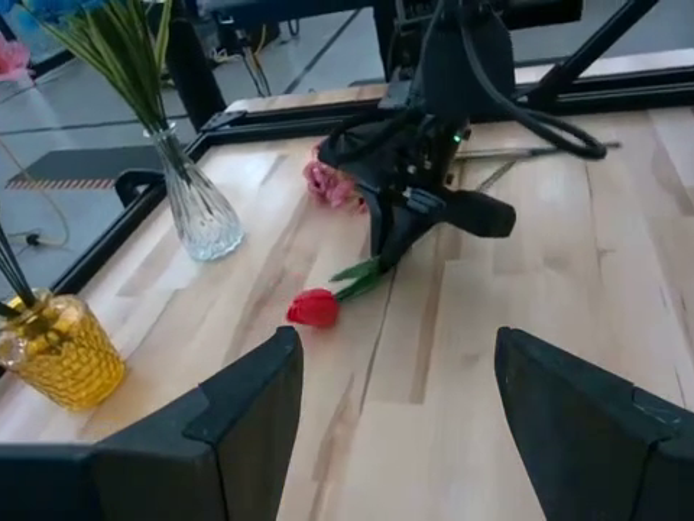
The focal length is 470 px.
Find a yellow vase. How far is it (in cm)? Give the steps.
Pixel: (54, 348)
Edge pixels: (18, 317), (117, 385)
Size in pixels = √((117 − 18)² + (385 − 317)²) = 120 px
Actual size ≈ 9.5 cm
Distance = focal length × actual size / size in pixels = 470 × 9.5 / 120 = 37.2 cm
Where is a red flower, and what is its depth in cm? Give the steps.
Pixel: (314, 310)
Edge pixels: (289, 307), (339, 307)
Size in pixels = 339 − 289 = 50 px
Actual size ≈ 4.2 cm
Distance = focal length × actual size / size in pixels = 470 × 4.2 / 50 = 39.5 cm
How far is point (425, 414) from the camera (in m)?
0.323
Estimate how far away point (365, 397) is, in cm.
34.4
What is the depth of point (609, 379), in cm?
7.8
